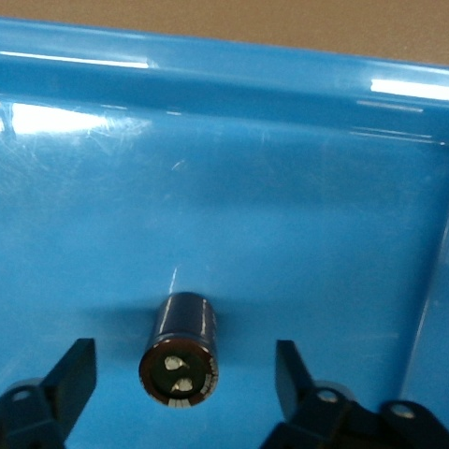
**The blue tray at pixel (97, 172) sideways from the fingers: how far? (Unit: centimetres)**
4.0 left

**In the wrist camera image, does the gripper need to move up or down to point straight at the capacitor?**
up

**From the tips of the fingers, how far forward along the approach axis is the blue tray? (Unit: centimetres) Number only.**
0.8

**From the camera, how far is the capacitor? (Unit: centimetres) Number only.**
13.5

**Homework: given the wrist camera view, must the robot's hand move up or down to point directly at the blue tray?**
up

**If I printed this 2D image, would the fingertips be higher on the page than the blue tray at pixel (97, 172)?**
no

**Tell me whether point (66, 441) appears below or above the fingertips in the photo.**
below

